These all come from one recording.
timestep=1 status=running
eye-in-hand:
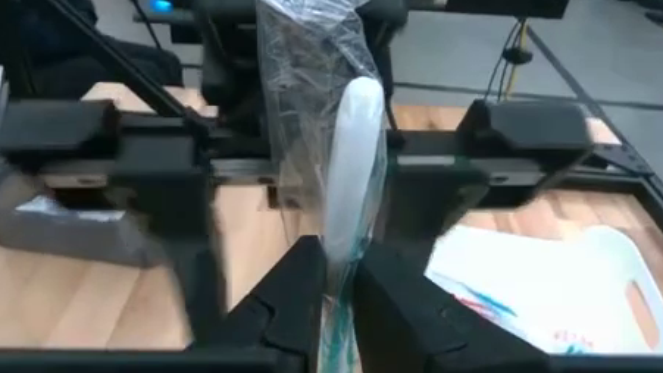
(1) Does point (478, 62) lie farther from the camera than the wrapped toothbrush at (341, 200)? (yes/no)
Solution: Yes.
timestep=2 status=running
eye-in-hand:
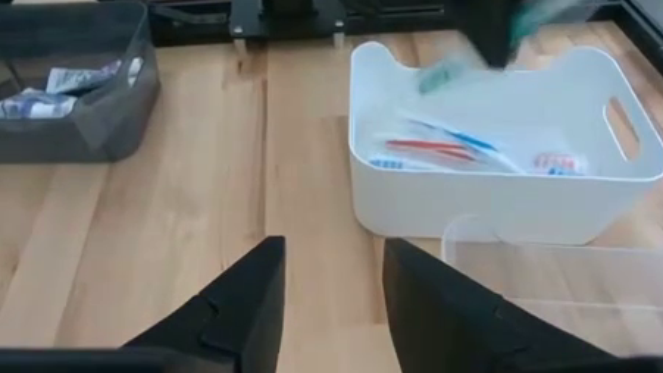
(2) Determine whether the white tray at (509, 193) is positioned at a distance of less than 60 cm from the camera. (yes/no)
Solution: Yes.
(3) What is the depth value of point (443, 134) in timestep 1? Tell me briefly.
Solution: Approximately 17.4 cm.
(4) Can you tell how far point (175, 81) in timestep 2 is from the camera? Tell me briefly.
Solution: 47.7 cm, roughly.
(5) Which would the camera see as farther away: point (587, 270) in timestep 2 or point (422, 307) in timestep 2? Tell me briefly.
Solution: Point (587, 270) in timestep 2, by depth.
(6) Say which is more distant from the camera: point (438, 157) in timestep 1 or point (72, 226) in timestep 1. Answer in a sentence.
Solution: Point (72, 226) in timestep 1 is more distant.
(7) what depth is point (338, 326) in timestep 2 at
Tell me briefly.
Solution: About 31.5 cm.
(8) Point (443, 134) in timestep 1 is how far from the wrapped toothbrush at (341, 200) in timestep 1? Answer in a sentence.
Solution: My estimate is 8.9 cm.
